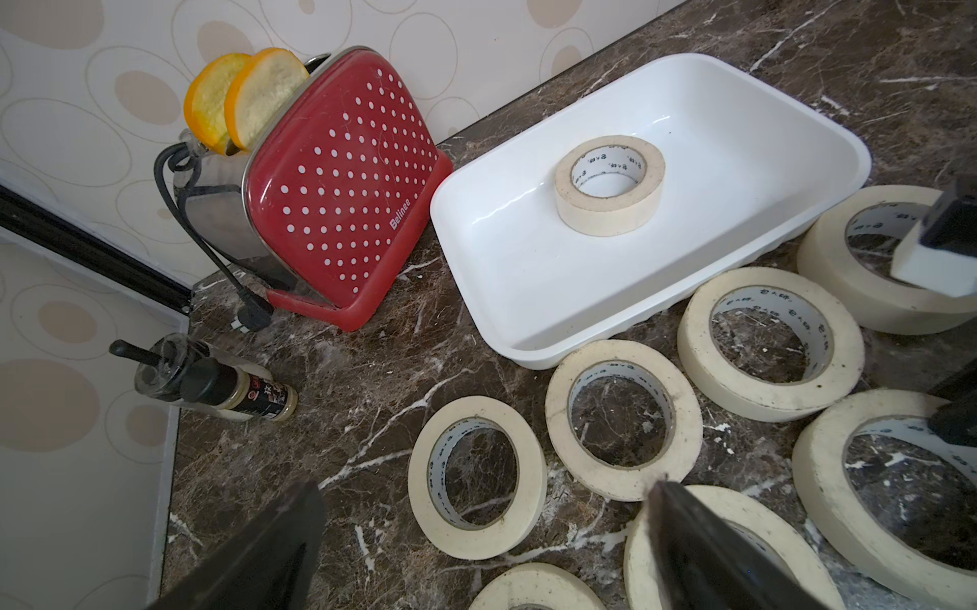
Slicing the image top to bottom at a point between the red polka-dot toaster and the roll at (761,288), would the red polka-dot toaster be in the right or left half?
left

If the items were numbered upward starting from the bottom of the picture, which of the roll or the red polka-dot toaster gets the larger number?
the red polka-dot toaster

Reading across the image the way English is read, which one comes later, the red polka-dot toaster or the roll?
the roll

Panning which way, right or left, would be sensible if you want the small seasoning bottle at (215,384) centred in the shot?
left

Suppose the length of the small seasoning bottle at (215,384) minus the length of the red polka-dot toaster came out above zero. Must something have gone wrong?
yes

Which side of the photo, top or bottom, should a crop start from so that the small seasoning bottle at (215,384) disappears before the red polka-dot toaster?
bottom

